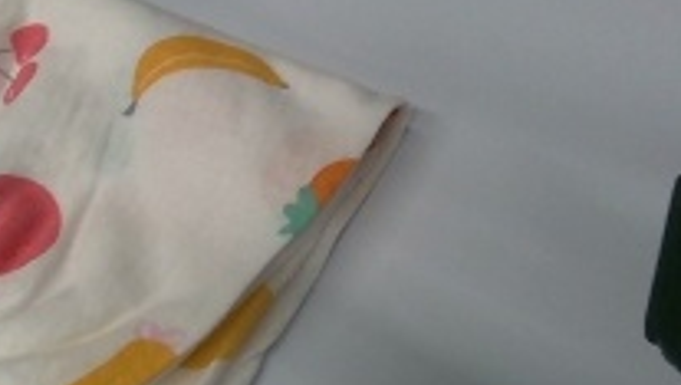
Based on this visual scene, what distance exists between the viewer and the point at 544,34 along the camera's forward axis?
0.626 feet

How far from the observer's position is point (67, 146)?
18.7 cm

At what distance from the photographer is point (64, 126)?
189 mm

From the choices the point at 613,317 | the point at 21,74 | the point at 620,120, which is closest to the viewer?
the point at 613,317

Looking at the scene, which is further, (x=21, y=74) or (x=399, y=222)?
(x=21, y=74)

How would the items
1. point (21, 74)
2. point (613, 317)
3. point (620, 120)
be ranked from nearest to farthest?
point (613, 317) → point (620, 120) → point (21, 74)

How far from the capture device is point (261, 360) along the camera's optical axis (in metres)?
0.163

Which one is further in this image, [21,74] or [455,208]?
[21,74]

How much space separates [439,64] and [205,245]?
78 mm

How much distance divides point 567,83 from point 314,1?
3.04 inches

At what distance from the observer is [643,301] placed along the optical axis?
154 millimetres

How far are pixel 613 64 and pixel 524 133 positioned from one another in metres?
0.028

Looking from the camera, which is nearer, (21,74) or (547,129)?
(547,129)

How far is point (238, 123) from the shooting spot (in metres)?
0.176

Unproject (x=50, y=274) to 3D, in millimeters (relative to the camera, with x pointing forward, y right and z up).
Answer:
(167, -70, -20)

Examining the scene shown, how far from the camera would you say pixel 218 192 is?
17.0cm

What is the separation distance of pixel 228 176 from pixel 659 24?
0.111 meters

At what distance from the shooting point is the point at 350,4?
212mm

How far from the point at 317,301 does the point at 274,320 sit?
0.011 meters

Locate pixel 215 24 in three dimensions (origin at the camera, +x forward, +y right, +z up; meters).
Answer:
(0.221, -0.040, 0.053)

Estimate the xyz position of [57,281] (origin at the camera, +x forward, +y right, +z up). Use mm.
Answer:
(166, -68, -22)

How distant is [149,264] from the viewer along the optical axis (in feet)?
0.558

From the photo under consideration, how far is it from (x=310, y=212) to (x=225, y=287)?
0.084ft
